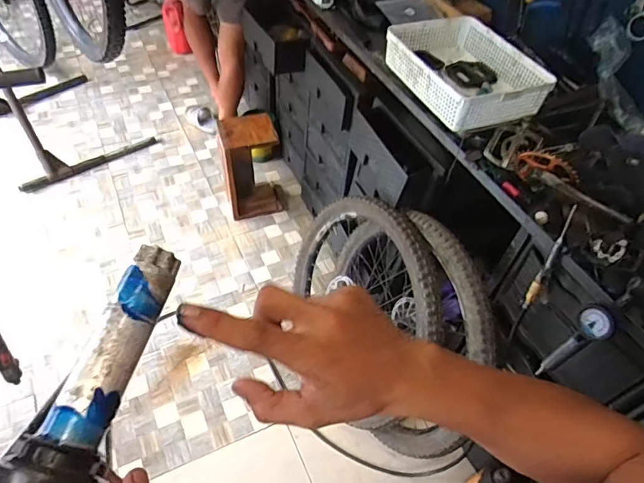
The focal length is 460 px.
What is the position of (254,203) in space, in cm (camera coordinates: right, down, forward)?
(-29.3, -16.5, 198.6)

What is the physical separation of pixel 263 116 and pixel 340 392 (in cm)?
164.4

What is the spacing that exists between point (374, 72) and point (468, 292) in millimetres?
669

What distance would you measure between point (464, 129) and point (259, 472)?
1.113m

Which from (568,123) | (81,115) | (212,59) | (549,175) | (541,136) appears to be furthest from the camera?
(81,115)

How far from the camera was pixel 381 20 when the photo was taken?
1409 mm

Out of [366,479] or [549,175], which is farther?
[366,479]

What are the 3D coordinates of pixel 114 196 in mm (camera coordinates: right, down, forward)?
(-924, -200, 2041)

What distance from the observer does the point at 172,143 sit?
2313mm

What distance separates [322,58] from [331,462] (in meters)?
1.281

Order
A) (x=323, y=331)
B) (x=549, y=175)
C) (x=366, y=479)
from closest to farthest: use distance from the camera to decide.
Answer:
(x=323, y=331) → (x=549, y=175) → (x=366, y=479)

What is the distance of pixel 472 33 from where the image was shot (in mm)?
1145

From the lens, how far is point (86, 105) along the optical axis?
2.419 metres

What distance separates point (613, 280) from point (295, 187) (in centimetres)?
156.0

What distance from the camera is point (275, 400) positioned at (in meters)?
0.330

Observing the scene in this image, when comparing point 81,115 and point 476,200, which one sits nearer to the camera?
point 476,200

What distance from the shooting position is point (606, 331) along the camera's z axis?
2.462 ft

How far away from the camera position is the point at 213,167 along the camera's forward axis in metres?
2.194

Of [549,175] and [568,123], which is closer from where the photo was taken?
[549,175]

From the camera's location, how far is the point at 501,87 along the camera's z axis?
43.99 inches

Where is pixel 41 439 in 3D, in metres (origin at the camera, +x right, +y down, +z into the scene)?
(-0.135, 0.095, 0.221)

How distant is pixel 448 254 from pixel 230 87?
135.5 centimetres

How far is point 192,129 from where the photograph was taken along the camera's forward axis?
7.831 ft
